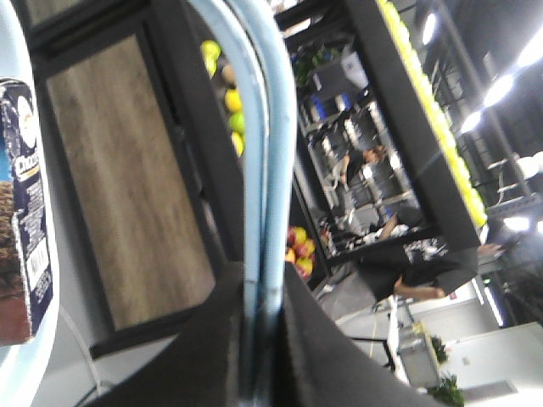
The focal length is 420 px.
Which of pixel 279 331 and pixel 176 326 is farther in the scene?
pixel 176 326

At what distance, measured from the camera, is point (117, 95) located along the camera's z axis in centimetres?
144.8

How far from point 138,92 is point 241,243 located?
61.9cm

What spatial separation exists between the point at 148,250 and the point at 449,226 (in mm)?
1016

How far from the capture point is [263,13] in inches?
3.11

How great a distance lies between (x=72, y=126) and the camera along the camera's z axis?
1.503 m

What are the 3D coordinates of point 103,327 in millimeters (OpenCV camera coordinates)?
(-492, 442, 1313)

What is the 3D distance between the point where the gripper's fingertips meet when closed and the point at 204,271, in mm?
1260

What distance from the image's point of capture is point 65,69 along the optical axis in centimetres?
152.5

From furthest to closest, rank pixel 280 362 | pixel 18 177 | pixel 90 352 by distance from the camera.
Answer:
pixel 90 352 > pixel 18 177 > pixel 280 362

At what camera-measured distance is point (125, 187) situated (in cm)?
143.0

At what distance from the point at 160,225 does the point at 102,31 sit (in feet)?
2.400

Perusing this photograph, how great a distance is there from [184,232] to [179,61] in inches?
22.37

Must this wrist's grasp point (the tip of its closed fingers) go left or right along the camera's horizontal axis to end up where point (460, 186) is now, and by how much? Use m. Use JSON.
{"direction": "right", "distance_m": 0.664}

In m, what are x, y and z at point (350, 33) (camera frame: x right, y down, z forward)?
(0.368, -0.628, 1.734)

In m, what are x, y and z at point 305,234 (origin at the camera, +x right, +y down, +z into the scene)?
(0.178, 0.199, 1.710)

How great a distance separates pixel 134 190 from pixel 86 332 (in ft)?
1.514

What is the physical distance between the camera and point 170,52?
141.1 cm

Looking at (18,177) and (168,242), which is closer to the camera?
(18,177)

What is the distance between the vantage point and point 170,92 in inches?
55.46

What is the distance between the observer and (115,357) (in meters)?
1.511

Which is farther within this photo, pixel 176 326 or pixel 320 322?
pixel 176 326

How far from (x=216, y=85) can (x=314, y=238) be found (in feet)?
2.789

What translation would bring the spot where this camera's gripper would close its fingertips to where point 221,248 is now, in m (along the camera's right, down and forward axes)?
(-0.130, 0.170, 1.223)

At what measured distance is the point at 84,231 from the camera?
4.868 ft

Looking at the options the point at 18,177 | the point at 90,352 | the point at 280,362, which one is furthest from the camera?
the point at 90,352

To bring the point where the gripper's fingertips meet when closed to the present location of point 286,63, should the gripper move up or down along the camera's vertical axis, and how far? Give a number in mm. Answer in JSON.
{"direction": "up", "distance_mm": 54}
